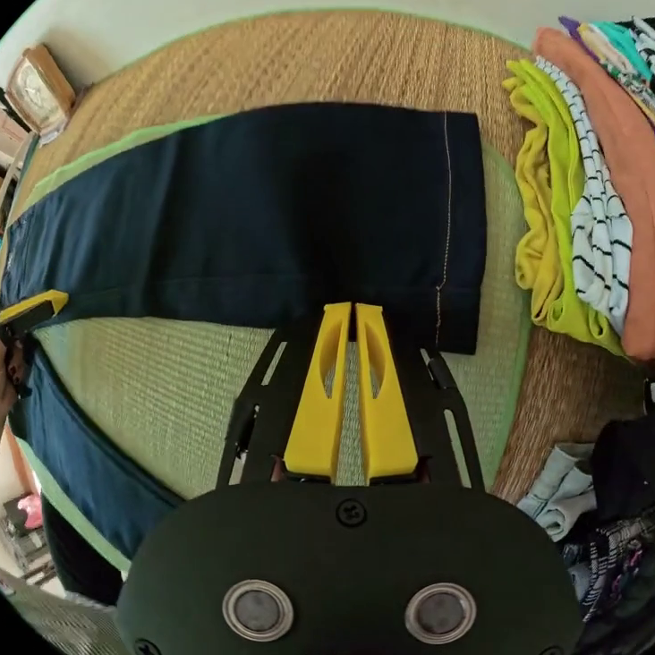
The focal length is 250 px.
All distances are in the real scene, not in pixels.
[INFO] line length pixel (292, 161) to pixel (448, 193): 0.12 meters
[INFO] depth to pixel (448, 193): 0.14 meters
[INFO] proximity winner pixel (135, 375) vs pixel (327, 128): pixel (327, 128)
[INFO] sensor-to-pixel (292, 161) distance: 0.16 meters
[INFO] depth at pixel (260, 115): 0.17 meters
